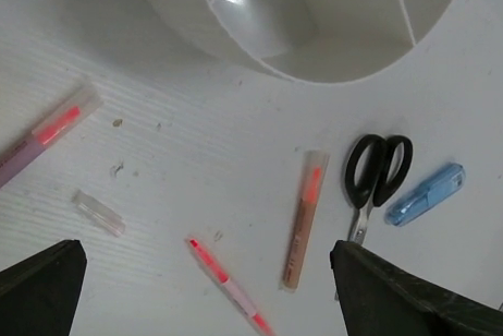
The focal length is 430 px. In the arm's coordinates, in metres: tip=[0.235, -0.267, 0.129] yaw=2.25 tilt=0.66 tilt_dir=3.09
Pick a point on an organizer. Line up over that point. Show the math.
Organizer: at (328, 9)
Where the gripper would land: (120, 156)
Gap right in the picture ≈ 0.096 m
Gap up in the picture ≈ 0.076 m
Picture right, in the arm's axes = (cos(yaw), sin(yaw)) = (cos(2.25), sin(2.25)) = (-0.628, 0.778)
Picture up, in the arm's axes = (-sin(yaw), cos(yaw)) = (-0.778, -0.628)
Move = gap right × picture right + gap up × picture up = 0.096 × (-0.628, 0.778) + 0.076 × (-0.778, -0.628) = (-0.119, 0.027) m
Target = tip + move = (0.235, -0.267) + (-0.119, 0.027) = (0.116, -0.240) m
Length of the move = √((-0.119)² + 0.027²) = 0.122 m
Already lined up (within 0.02 m)? 0.122 ≥ 0.02, so no
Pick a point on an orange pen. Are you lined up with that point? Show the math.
Orange pen: at (316, 159)
Where the gripper would land: (120, 156)
Gap right in the picture ≈ 0.141 m
Gap up in the picture ≈ -0.024 m
Picture right, in the arm's axes = (cos(yaw), sin(yaw)) = (cos(2.25), sin(2.25)) = (-0.628, 0.778)
Picture up, in the arm's axes = (-sin(yaw), cos(yaw)) = (-0.778, -0.628)
Move = gap right × picture right + gap up × picture up = 0.141 × (-0.628, 0.778) + (-0.024) × (-0.778, -0.628) = (-0.070, 0.125) m
Target = tip + move = (0.235, -0.267) + (-0.070, 0.125) = (0.165, -0.142) m
Length of the move = √((-0.070)² + 0.125²) = 0.143 m
Lined up (within 0.02 m)? 0.143 ≥ 0.02, so no
